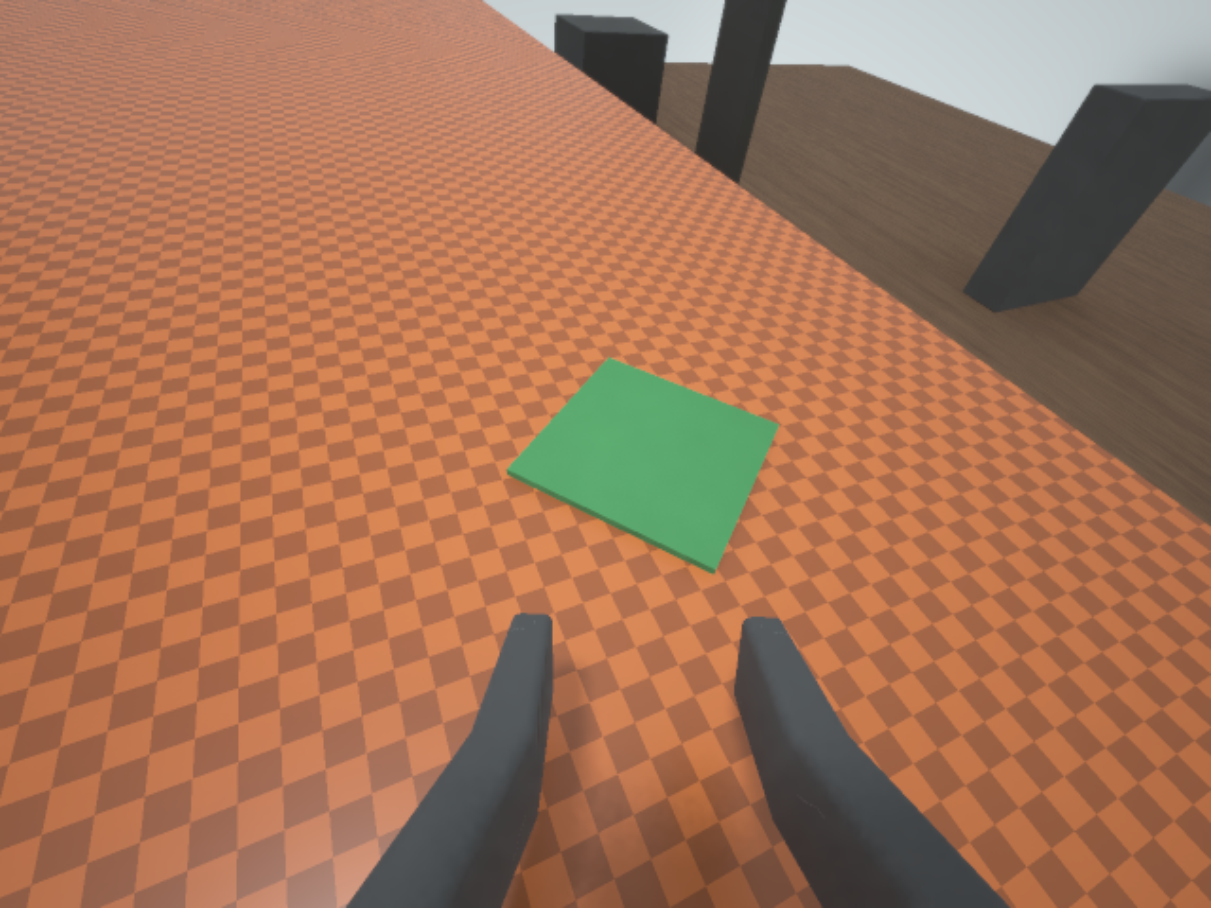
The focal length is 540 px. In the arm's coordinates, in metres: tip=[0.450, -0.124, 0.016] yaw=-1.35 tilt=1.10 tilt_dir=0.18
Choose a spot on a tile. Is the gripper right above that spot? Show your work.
Tile: at (651, 460)
Spot straight below the gripper: (627, 707)
Error right in the picture ≈ 0.011 m
Error up in the picture ≈ 0.084 m
Picture right, in the arm's axes = (cos(yaw), sin(yaw)) = (cos(-1.35), sin(-1.35)) = (0.219, -0.976)
Picture up, in the arm's axes = (-sin(yaw), cos(yaw)) = (0.976, 0.219)
Move = error right × picture right + error up × picture up = 0.011 × (0.219, -0.976) + 0.084 × (0.976, 0.219) = (0.084, 0.008) m
Goal = tip + move = (0.450, -0.124) + (0.084, 0.008) = (0.534, -0.116) m
Length of the move = √(0.084² + 0.008²) = 0.084 m
Lined up (within 0.02 m)? 0.084 ≥ 0.02, so no
